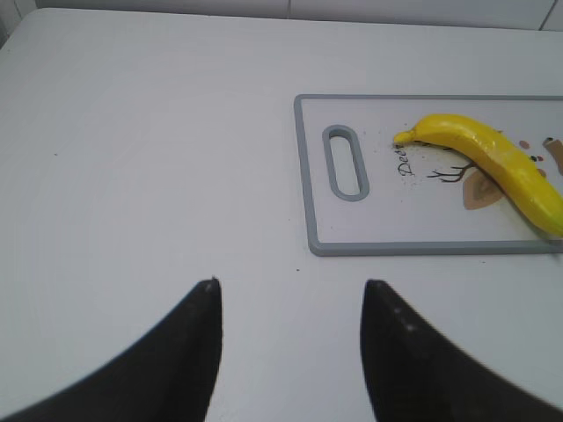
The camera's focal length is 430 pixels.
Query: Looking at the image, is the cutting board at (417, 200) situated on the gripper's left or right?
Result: right
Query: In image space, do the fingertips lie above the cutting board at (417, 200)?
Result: nope
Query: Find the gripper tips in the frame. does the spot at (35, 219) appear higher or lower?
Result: higher
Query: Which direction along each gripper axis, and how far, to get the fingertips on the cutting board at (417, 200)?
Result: 5.1 in right, 3.2 in down, 12.1 in forward
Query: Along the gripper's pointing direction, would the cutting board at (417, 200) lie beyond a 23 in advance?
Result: nope
